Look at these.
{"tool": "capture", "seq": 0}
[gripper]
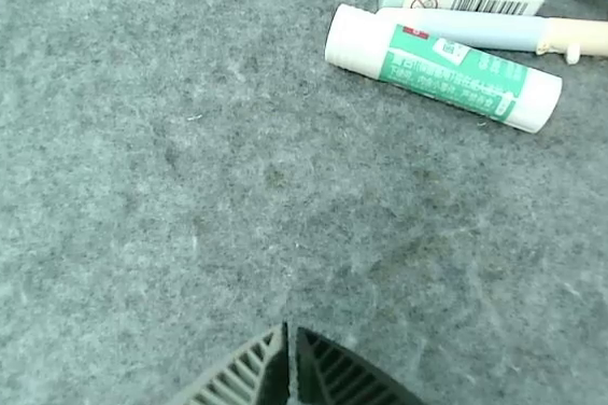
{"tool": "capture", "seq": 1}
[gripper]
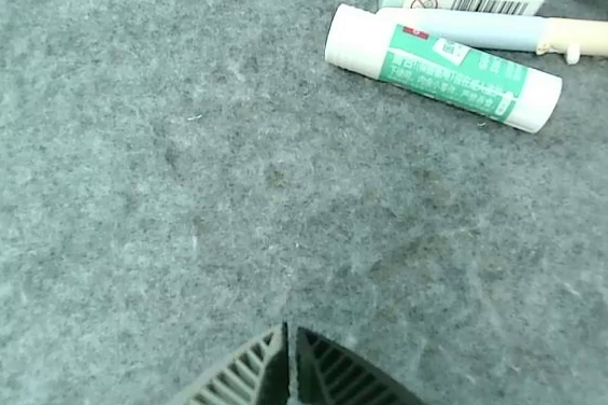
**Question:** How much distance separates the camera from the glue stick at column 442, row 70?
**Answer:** That's 164 mm.

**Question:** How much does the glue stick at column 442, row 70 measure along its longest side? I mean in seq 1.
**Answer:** My estimate is 81 mm.

